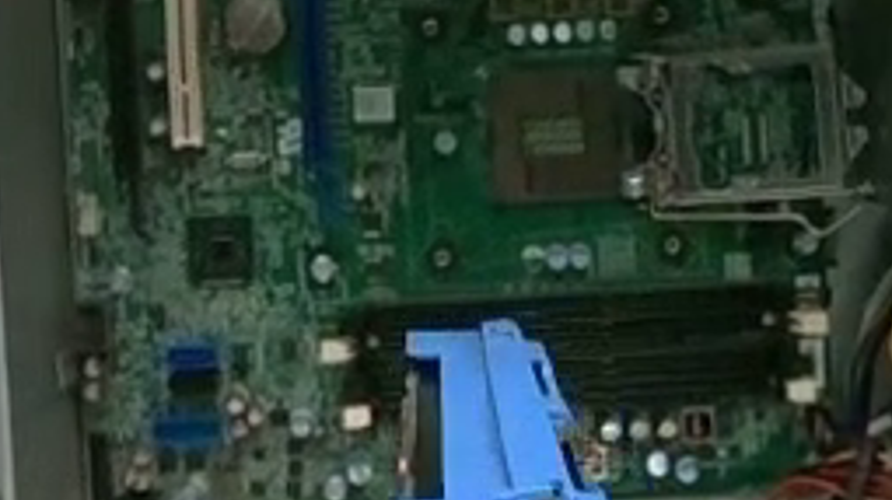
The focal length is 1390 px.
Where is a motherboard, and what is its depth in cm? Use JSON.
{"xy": [480, 64], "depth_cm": 45.0}
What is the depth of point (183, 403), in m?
0.45
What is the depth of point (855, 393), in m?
0.44
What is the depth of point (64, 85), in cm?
45.2
